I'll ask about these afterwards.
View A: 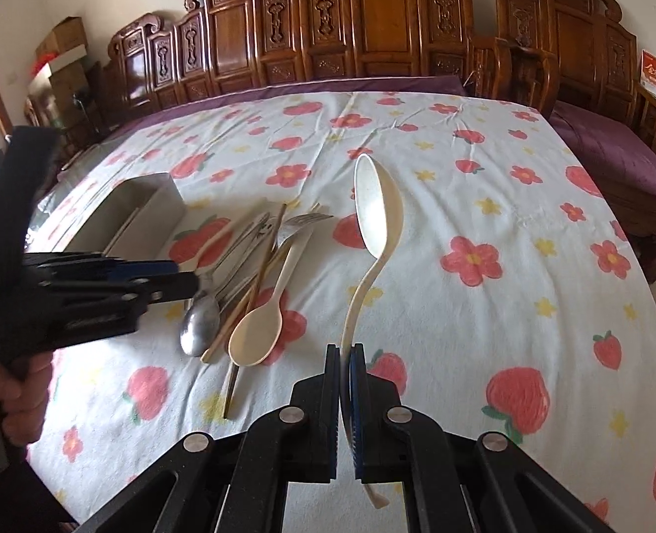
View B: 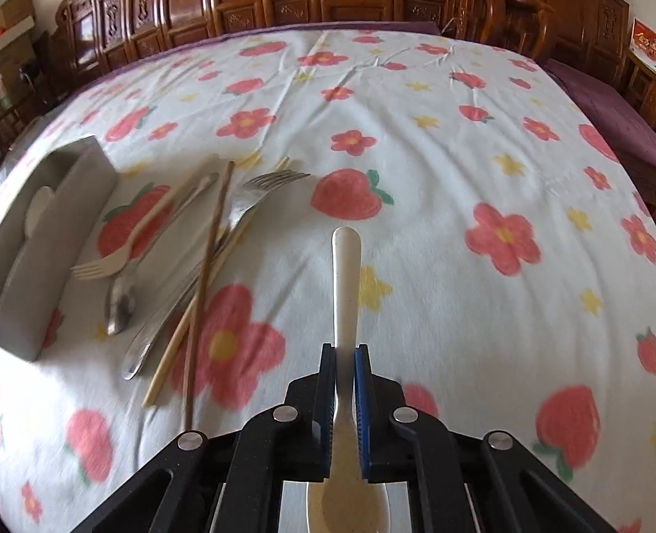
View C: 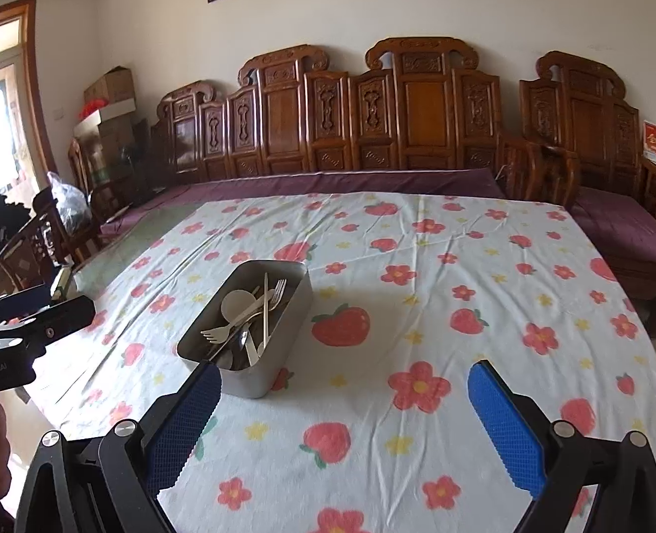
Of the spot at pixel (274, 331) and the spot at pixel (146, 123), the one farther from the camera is the spot at pixel (146, 123).
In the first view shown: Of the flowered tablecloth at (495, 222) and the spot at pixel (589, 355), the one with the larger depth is the flowered tablecloth at (495, 222).
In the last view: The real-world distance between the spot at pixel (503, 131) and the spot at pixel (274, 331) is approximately 1.23 m.
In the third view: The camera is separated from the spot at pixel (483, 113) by 1.11 m.
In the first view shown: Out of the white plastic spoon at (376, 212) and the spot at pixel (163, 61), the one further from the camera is the spot at pixel (163, 61).
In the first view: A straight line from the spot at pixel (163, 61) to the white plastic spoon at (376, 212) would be 1.79 m long.
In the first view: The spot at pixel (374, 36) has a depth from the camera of 0.96 m.
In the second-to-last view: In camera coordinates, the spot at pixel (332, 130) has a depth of 0.24 m.
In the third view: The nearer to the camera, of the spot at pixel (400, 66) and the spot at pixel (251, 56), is the spot at pixel (400, 66).
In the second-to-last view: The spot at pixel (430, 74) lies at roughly 0.31 m from the camera.
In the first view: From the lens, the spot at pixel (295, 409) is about 0.08 m away.
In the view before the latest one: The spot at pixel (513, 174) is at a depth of 0.21 m.
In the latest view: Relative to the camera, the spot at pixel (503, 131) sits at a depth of 1.03 m.
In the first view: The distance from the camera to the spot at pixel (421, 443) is 0.06 m.
